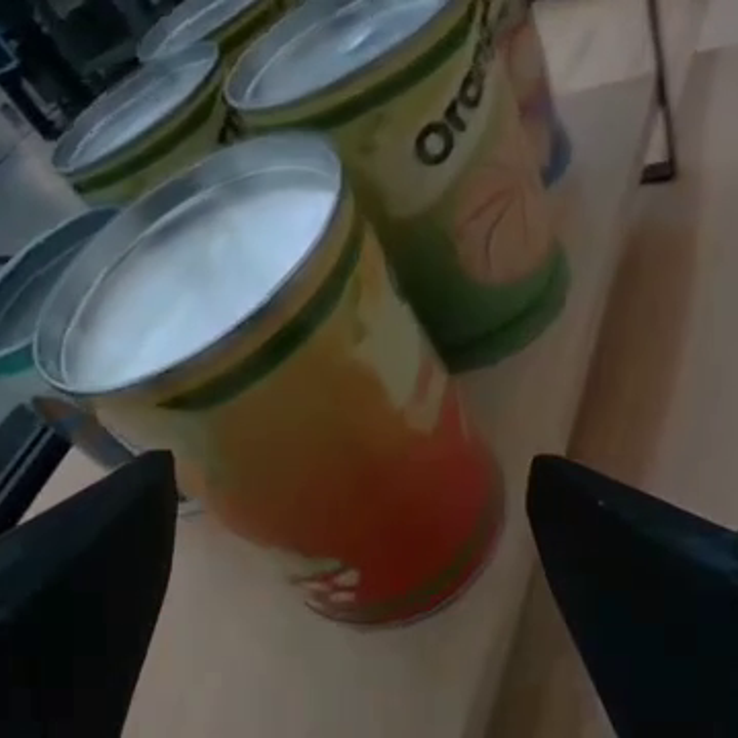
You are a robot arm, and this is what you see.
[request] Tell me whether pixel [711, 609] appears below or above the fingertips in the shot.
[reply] Below
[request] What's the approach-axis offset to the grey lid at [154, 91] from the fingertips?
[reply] 5.0 inches
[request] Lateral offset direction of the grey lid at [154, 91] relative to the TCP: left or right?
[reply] Left
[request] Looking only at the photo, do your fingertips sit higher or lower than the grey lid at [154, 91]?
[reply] Lower
